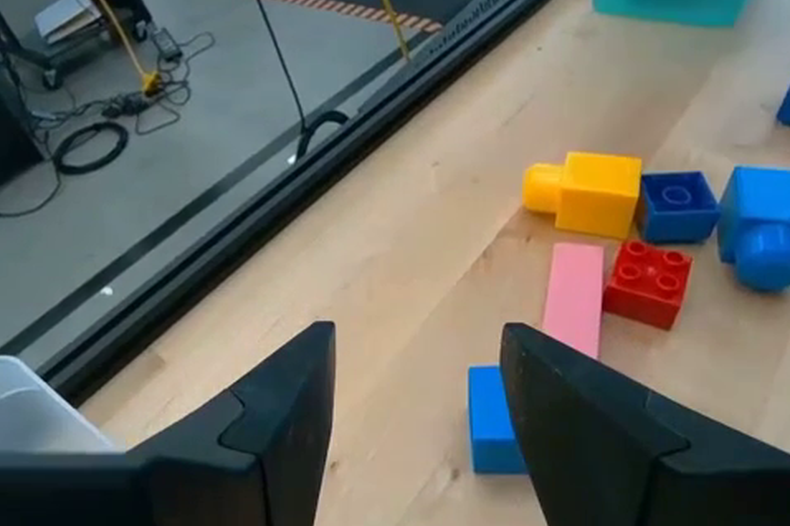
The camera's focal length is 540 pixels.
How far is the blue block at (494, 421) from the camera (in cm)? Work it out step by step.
True size ≈ 4.1 cm
Endpoints: (490, 366), (499, 473)
Apparent size = √((499 − 490)² + (473 − 366)²) = 107 px
Distance from the camera = focal length × true size ÷ apparent size = 540 × 4.1 ÷ 107 = 20.7 cm
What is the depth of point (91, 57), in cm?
265.3
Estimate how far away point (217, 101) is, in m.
2.167
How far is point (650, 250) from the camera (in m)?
0.254
